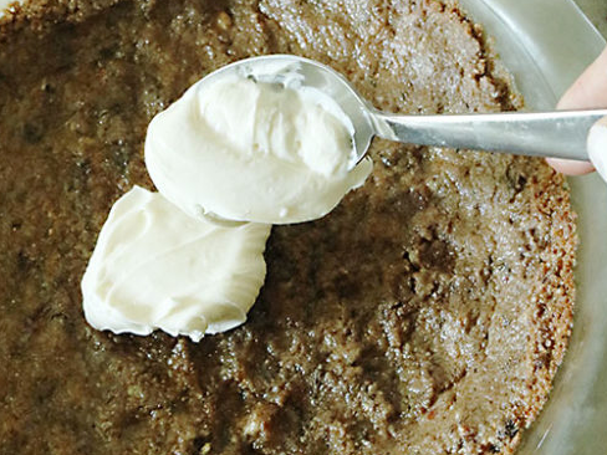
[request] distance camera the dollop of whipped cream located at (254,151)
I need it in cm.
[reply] 58.8 cm
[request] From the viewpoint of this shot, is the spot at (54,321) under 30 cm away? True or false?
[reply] false
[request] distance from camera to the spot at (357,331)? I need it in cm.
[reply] 59.7 cm
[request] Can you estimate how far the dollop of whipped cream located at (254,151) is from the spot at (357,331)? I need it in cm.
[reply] 7.1 cm
